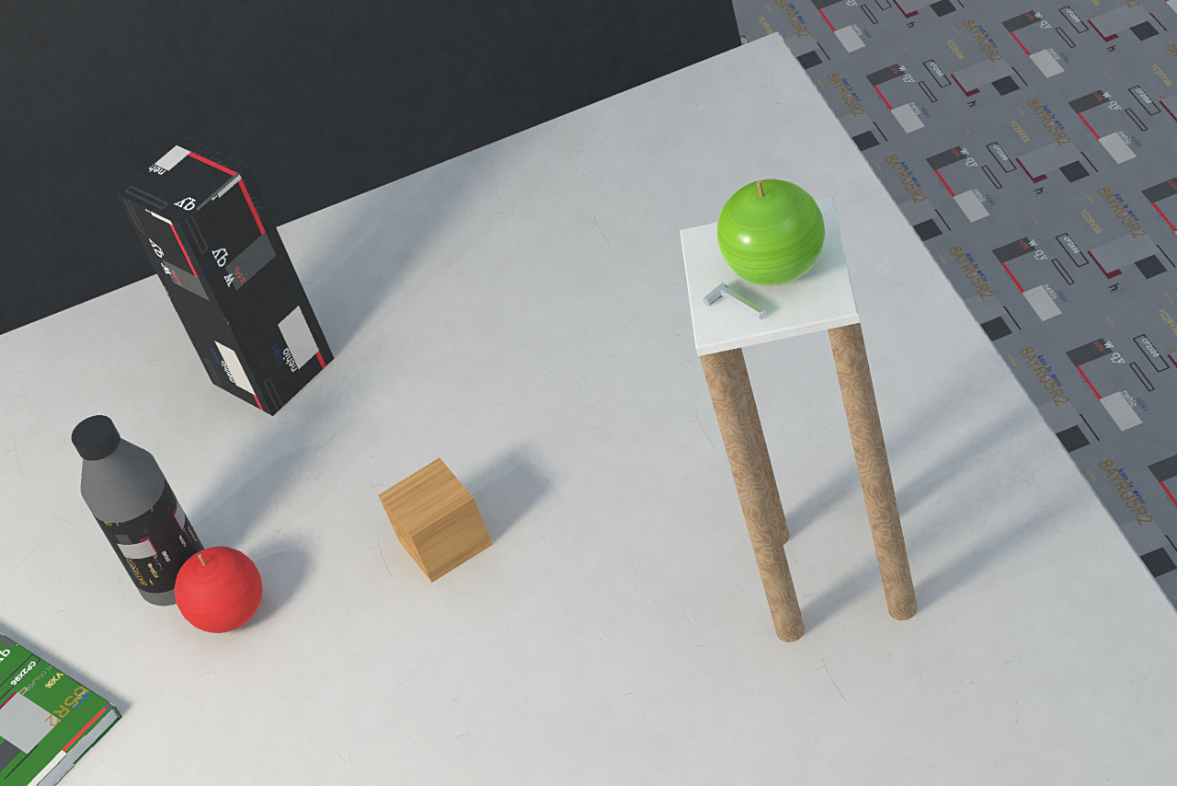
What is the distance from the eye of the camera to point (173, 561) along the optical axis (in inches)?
61.69

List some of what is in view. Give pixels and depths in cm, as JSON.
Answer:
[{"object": "box", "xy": [227, 274], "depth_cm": 161.5}, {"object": "bottle", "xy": [134, 508], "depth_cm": 152.2}]

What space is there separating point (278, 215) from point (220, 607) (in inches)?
25.68

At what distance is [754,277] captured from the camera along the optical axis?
1246 mm

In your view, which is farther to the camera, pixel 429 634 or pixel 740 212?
pixel 429 634

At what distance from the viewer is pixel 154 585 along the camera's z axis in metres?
1.577

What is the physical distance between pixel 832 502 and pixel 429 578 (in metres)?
0.284

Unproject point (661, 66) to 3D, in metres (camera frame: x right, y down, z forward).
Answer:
(0.070, -0.311, 2.119)

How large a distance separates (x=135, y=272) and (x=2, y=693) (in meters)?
0.626

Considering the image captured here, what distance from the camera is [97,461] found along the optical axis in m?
1.505

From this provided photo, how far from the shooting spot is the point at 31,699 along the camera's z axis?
1542mm

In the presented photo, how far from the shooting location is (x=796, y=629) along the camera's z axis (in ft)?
4.715

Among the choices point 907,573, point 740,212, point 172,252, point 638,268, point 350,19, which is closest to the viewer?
point 740,212

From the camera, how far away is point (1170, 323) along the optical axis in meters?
2.556

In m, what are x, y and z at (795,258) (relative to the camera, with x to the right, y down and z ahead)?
(0.115, -0.075, 1.235)

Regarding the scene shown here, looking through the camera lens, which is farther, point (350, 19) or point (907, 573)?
point (350, 19)

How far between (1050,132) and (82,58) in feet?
4.479

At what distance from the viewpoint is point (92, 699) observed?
153.0cm
